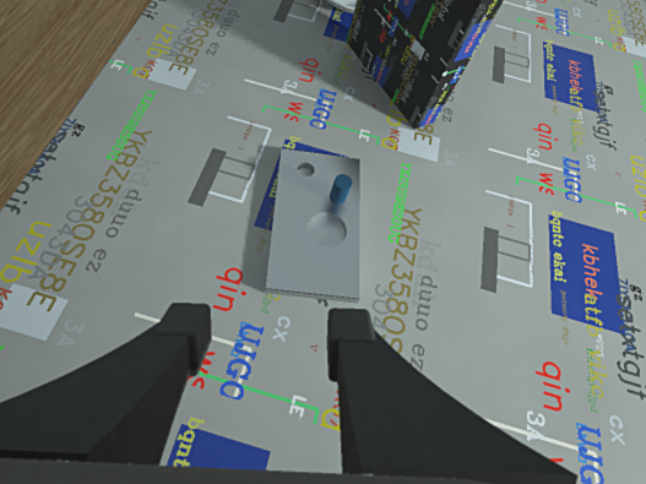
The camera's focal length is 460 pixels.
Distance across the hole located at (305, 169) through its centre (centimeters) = 1.4
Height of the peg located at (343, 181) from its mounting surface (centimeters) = 2.1
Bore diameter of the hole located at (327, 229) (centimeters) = 2.9
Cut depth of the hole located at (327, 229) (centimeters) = 0.6
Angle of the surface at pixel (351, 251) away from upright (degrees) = 90
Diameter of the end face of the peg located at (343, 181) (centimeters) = 1.3
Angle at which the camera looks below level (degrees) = 62
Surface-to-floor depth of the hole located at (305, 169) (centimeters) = 0.7
